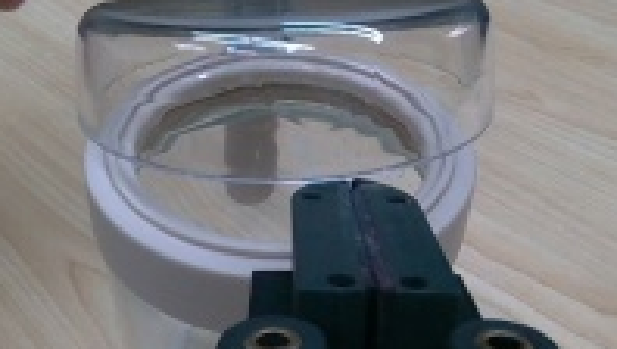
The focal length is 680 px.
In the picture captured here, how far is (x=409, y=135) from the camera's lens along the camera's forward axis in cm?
13.1

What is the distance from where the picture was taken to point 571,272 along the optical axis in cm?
24.2

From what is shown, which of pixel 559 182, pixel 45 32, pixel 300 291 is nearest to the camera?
pixel 300 291

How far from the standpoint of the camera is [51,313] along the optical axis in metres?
0.218

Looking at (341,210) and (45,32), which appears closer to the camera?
(341,210)

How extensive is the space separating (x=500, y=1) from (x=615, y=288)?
9.30 inches

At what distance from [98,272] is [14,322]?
0.032 meters

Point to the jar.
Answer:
(288,185)

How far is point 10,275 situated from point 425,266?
0.621ft

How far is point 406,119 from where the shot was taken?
130 mm

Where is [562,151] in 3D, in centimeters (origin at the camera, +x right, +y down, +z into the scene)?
(11.1, -1.0, 30.0)

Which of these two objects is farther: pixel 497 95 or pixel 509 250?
pixel 497 95

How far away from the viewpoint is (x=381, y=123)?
0.131 metres

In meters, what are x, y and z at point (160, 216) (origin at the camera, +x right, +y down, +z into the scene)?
(-0.022, 0.006, 0.101)

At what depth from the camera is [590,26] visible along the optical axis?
400 mm

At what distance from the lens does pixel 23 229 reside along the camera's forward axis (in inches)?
9.79

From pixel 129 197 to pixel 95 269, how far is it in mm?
139

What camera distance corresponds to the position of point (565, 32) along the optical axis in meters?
0.392
